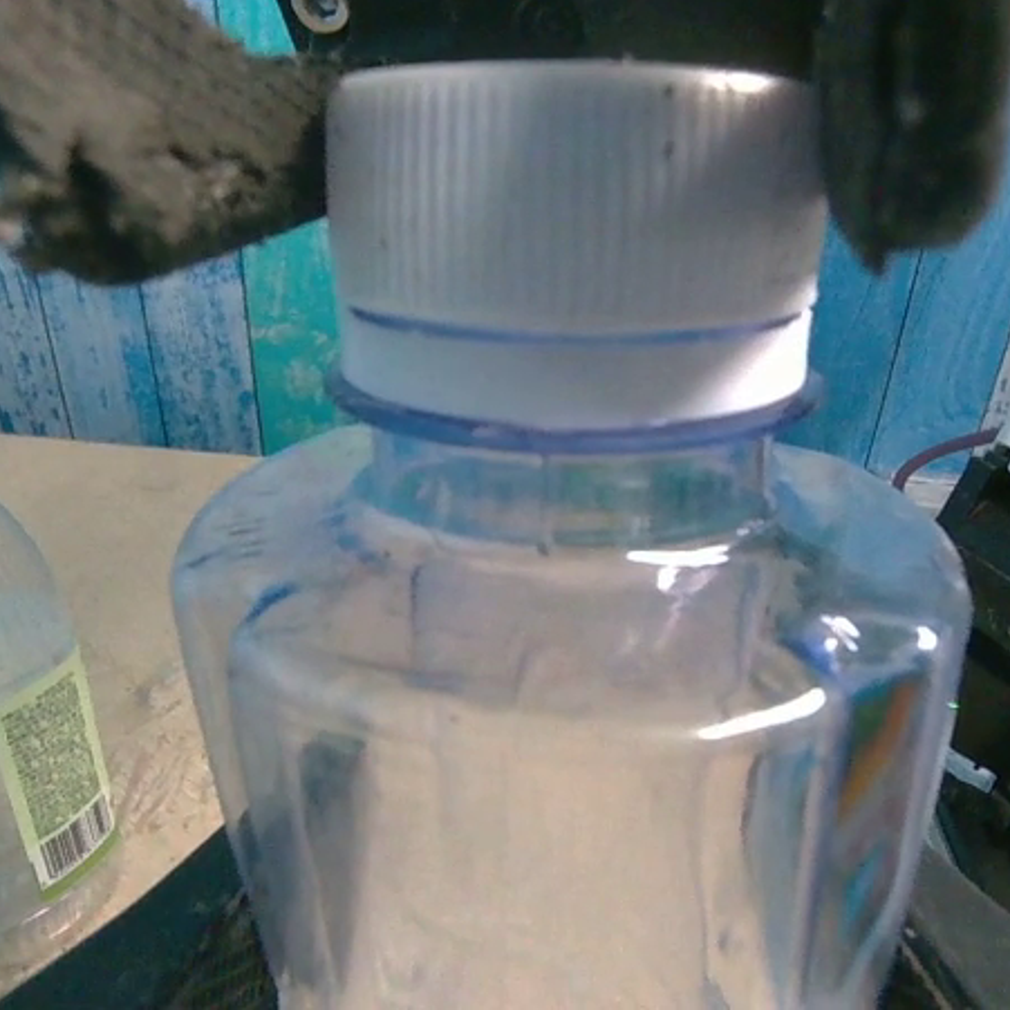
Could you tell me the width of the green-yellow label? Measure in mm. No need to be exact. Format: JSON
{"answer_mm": 31}
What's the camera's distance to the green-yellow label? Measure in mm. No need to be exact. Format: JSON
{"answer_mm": 270}
